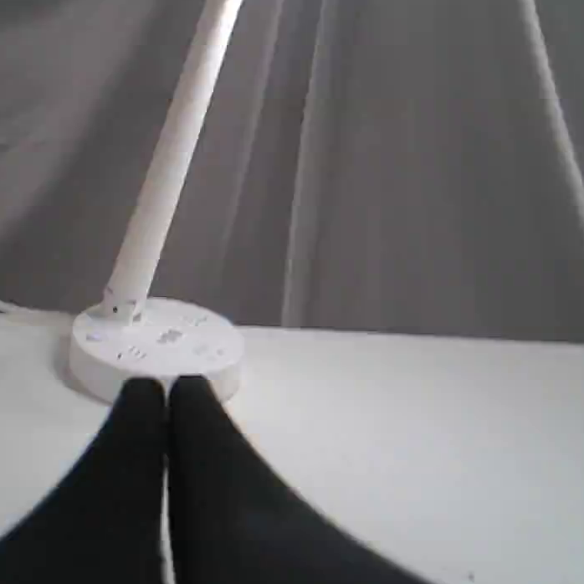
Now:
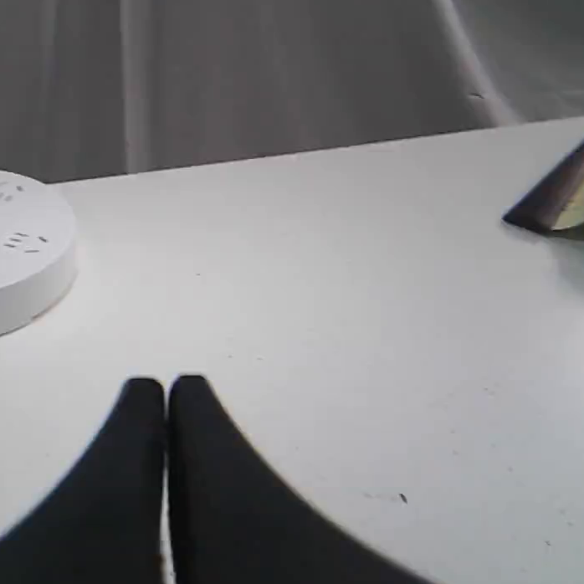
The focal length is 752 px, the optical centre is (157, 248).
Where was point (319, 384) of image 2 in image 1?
[417, 489]
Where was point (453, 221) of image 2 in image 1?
[556, 408]
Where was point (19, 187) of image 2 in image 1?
[206, 317]
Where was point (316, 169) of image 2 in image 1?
[443, 352]
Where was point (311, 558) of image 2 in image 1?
on the gripper
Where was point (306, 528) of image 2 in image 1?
on the gripper
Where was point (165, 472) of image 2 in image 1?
on the gripper
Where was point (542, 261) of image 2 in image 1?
out of view
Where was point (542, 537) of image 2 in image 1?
out of view
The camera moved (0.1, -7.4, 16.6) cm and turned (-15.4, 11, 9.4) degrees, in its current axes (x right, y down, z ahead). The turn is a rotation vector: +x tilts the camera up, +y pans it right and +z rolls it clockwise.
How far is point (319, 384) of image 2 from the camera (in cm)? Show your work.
Same point in image 1: (417, 489)
Lens distortion: small
Corrected for the turn = (417, 489) rotated by (15.4, -11, -9.4) degrees = (273, 243)
Disparity in y = 243 - 384 = -141 px
Pixels from centre = 243 - 248 = -5 px
Depth = (focal length * move down - pixels from centre * move ahead) / disparity = (752 * (-7.4) - (-5) * 16.6) / (-141) = (-5564.8 - (-83)) / (-141) = -5481.8 / (-141) = 38.9 cm
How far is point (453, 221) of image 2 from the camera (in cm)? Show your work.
Same point in image 1: (556, 408)
Lens distortion: small
Corrected for the turn = (556, 408) rotated by (15.4, -11, -9.4) degrees = (386, 149)
Disparity in y = 149 - 221 = -72 px
Pixels from centre = 149 - 248 = -99 px
Depth = (focal length * move down - pixels from centre * move ahead) / disparity = (752 * (-7.4) - (-99) * 16.6) / (-72) = (-5564.8 - (-1643.4)) / (-72) = -3921.4 / (-72) = 54.5 cm
